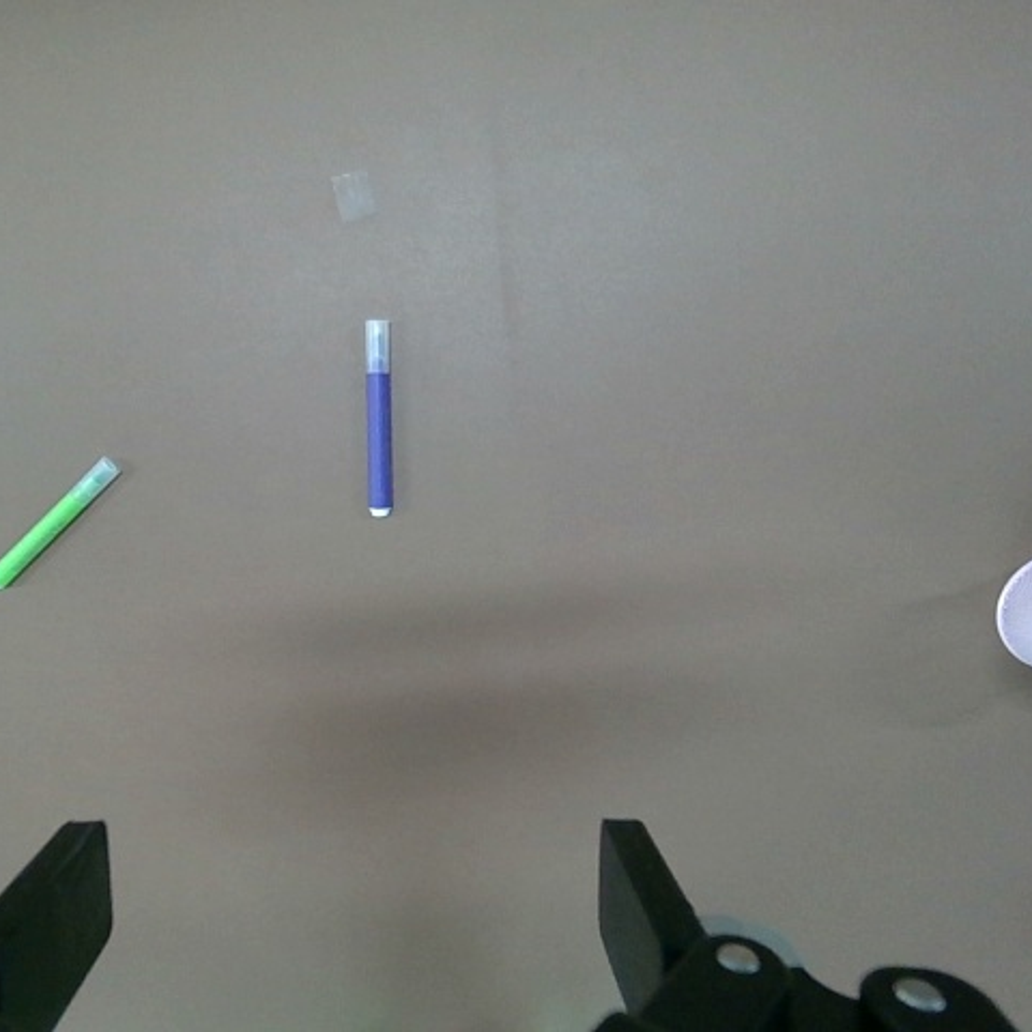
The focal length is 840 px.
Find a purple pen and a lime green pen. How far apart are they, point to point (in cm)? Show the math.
Purple pen: pixel (375, 332), depth ≈ 55.7 cm
Lime green pen: pixel (97, 478), depth ≈ 58.7 cm
Difference in the image plane ≈ 21.9 cm
Depth difference = 58.7 - 55.7 = 3.0 cm
Total distance = sqrt(difference in the image plane^2 + depth difference^2) = sqrt(21.9^2 + 3.0^2) = 22.1 cm
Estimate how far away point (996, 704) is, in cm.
56.1
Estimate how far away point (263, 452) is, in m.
0.579
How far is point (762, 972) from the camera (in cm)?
10.1
